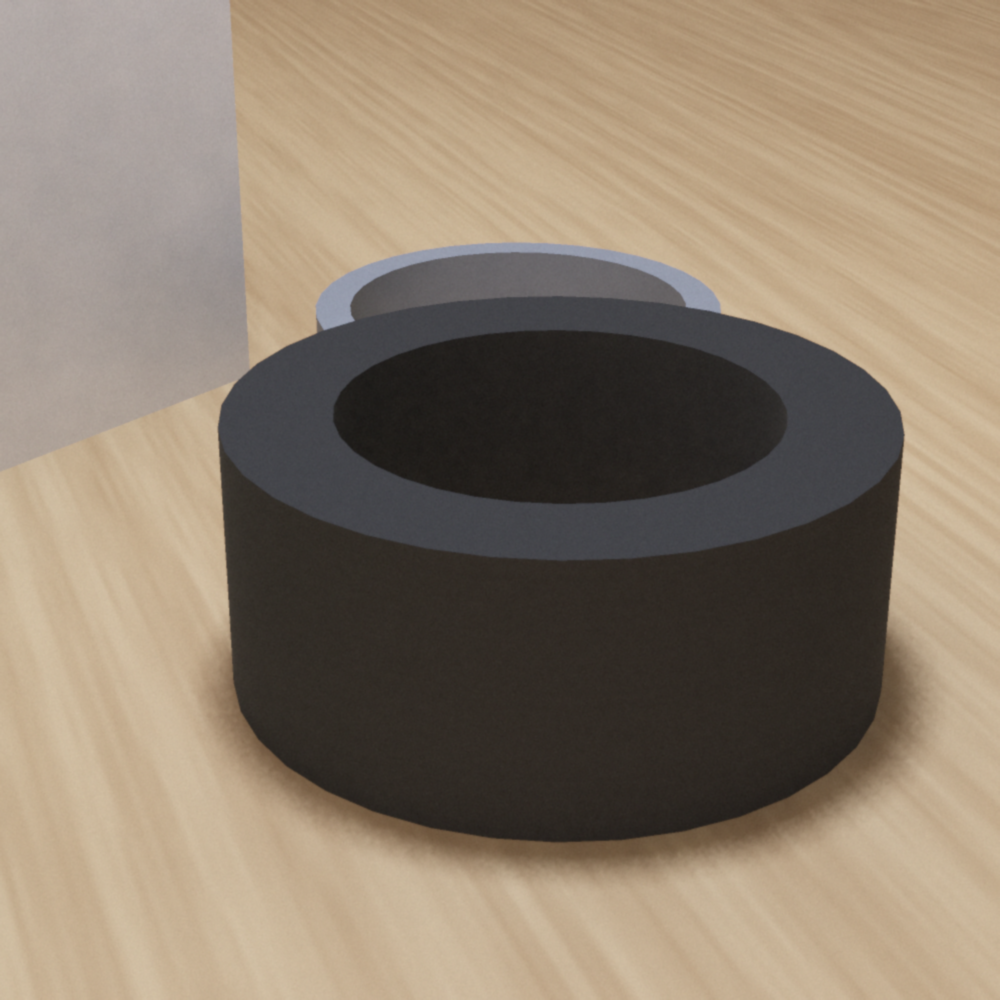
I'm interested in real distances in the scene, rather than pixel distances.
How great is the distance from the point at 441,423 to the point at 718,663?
0.309 feet

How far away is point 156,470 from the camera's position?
0.44 meters

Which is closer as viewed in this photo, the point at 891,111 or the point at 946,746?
the point at 946,746

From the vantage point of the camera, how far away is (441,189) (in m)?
0.63

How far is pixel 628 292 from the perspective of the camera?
19.20 inches

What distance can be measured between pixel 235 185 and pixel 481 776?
0.668ft

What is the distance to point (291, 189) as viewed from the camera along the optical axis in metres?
0.63

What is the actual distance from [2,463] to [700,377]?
6.22 inches

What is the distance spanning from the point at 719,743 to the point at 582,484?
0.298ft

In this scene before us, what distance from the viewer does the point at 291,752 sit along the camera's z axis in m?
0.33

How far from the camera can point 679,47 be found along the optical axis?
81.0 centimetres

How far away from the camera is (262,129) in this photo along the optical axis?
0.69 m

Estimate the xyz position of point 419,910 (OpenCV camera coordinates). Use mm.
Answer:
(-12, 59, 294)

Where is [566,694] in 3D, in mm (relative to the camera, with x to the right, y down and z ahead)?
(10, 29, 299)

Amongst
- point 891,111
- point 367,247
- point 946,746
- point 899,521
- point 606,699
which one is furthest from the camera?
point 891,111

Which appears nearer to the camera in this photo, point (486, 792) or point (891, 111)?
point (486, 792)

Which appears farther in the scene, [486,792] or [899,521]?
[899,521]

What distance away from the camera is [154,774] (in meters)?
0.33

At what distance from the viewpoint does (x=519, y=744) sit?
0.30m

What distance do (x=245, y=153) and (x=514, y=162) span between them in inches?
3.49

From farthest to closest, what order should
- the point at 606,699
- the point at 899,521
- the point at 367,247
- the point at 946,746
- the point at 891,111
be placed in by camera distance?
1. the point at 891,111
2. the point at 367,247
3. the point at 899,521
4. the point at 946,746
5. the point at 606,699

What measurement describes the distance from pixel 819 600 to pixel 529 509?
0.05 m

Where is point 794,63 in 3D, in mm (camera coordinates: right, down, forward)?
(113, -168, 785)
